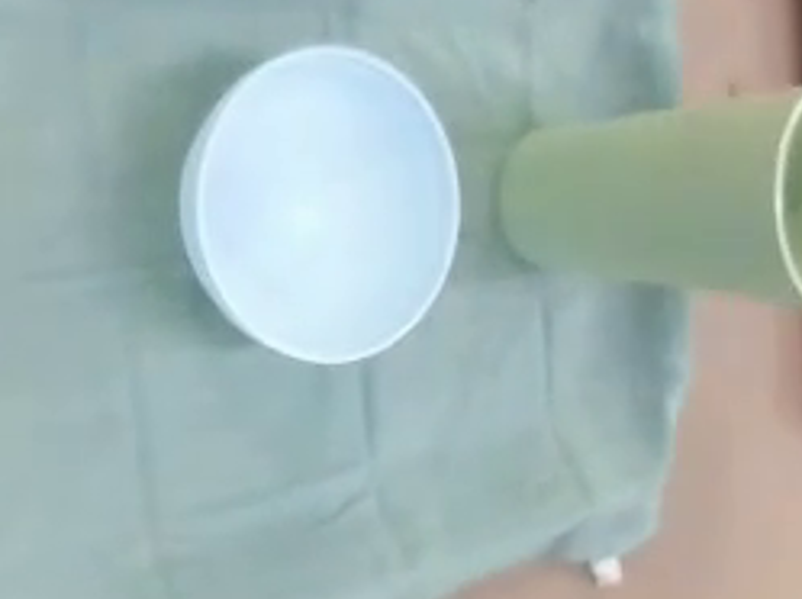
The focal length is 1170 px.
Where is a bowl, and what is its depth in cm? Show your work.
Pixel: (317, 191)
Edges: (320, 46), (320, 362)
Size in pixels = 362 − 46 = 316 px
Physical size ≈ 12.0 cm
Depth = focal length × physical size / size in pixels = 1170 × 12.0 / 316 = 44.4 cm
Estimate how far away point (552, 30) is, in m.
0.583
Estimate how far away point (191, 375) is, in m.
0.460
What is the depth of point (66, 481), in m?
0.422
